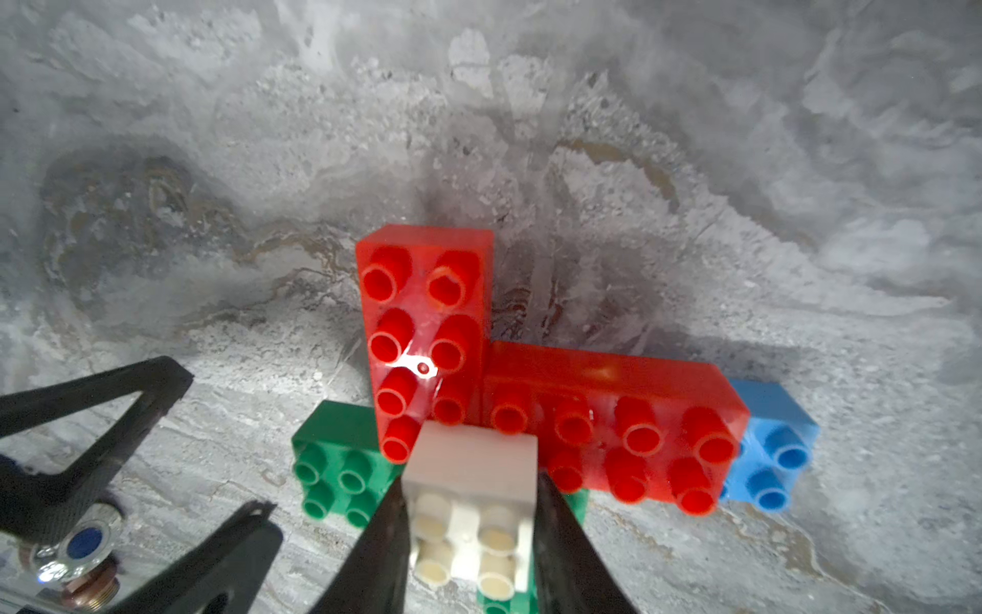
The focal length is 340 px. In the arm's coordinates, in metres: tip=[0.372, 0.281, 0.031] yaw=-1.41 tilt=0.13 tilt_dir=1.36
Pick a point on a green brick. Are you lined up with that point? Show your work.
Green brick: at (342, 469)
Where the gripper would land: (478, 496)
Gap right in the image: about -0.042 m
Gap up in the image: about -0.001 m
Image right, in the arm's axes = (cos(yaw), sin(yaw)) = (cos(-1.41), sin(-1.41)) = (0.160, -0.987)
Image up, in the arm's axes = (-sin(yaw), cos(yaw)) = (0.987, 0.160)
Move = gap right * image right + gap up * image up = -0.042 * (0.160, -0.987) + (-0.001) * (0.987, 0.160) = (-0.008, 0.041) m
Goal = tip + move = (0.372, 0.281) + (-0.008, 0.041) = (0.364, 0.322) m
Length of the move = sqrt((-0.008)^2 + 0.041^2) = 0.042 m
Lined up (within 0.02 m)? 0.042 >= 0.02, so no
